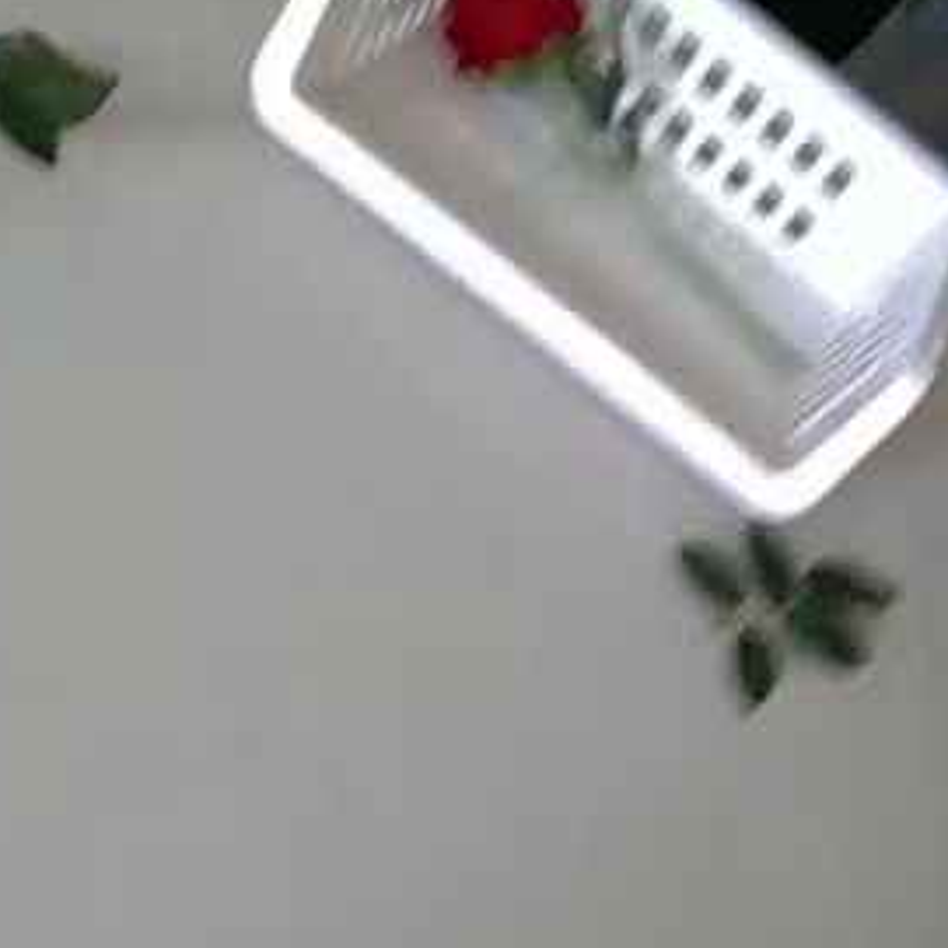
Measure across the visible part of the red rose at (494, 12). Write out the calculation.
True span ≈ 8.3 cm
Opposite edges: (446, 12), (582, 12)
Apparent span = 582 - 446 = 136 px
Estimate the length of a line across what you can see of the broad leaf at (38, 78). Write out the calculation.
True span ≈ 4.9 cm
Opposite edges: (3, 132), (59, 48)
Apparent span = √((59 - 3)² + (132 - 48)²) = 101 px
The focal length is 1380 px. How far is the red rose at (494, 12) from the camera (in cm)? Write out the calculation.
Depth = focal length × true span / apparent span = 1380 × 8.3 / 136 = 84.2 cm
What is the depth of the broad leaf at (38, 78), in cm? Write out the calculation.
Depth = focal length × true span / apparent span = 1380 × 4.9 / 101 = 67.0 cm
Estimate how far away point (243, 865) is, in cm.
49.4
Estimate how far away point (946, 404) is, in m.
0.915
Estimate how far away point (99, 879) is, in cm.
46.7
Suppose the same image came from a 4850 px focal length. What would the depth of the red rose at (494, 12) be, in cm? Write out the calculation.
Depth = focal length × true span / apparent span = 4850 × 8.3 / 136 = 296.0 cm
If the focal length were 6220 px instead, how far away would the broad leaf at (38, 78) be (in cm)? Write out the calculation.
Depth = focal length × true span / apparent span = 6220 × 4.9 / 101 = 301.8 cm
